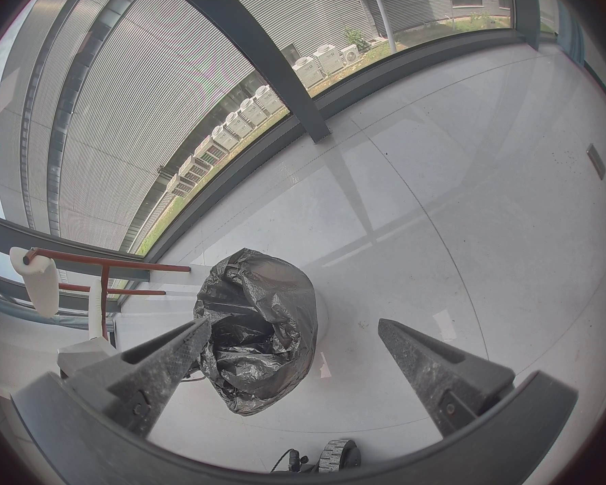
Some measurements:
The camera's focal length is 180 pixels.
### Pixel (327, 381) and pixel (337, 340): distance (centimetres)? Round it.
12

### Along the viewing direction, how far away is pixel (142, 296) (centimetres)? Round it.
111

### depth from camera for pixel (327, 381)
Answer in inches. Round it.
15

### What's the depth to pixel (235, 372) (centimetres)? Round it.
22

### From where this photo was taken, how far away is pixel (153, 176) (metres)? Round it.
0.58

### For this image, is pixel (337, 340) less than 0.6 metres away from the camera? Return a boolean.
True

